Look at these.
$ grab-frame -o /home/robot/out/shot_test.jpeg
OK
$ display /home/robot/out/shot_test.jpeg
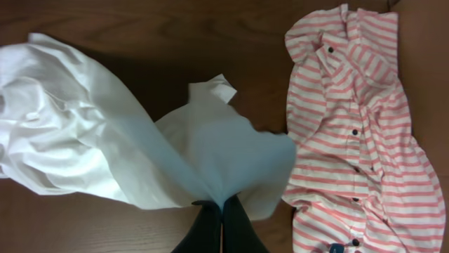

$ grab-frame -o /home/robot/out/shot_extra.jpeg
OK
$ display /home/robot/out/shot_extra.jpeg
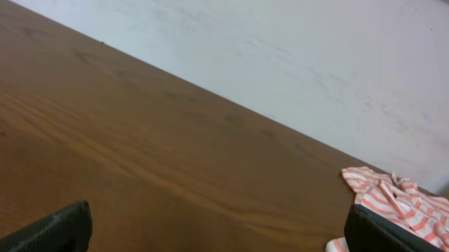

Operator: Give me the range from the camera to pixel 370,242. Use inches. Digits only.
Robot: 3.2
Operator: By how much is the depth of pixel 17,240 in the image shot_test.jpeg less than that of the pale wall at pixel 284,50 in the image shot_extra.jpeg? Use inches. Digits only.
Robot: 7.4
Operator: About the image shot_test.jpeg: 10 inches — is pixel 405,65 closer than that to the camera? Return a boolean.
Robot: false
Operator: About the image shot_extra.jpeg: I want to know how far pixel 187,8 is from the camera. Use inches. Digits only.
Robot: 21.5
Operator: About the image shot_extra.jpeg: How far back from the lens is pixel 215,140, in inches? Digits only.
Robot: 18.1
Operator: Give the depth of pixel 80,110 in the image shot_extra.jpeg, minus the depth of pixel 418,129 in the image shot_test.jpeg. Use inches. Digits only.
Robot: -4.5
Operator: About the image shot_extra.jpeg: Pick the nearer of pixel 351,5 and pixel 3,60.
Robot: pixel 3,60
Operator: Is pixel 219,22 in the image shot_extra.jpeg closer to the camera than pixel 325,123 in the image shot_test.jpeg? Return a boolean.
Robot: false
